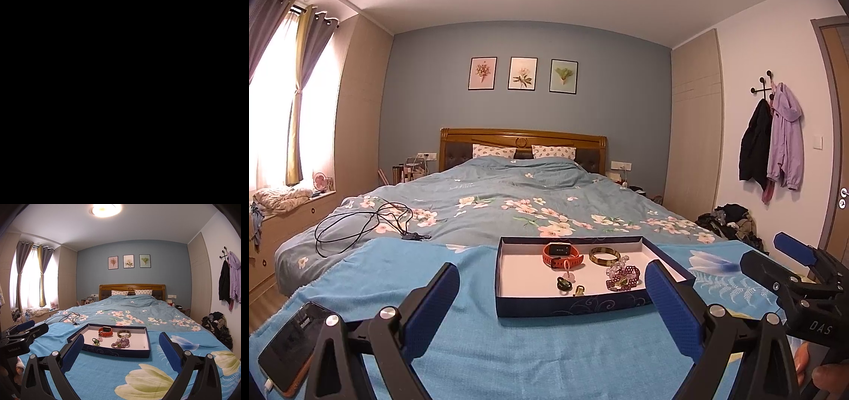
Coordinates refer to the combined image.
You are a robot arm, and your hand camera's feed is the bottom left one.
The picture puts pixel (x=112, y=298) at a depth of 2.1 m.
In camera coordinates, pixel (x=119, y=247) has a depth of 2.3 m.
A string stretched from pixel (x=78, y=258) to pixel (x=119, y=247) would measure 1.5 m.
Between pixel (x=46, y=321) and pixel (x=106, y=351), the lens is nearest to pixel (x=106, y=351).
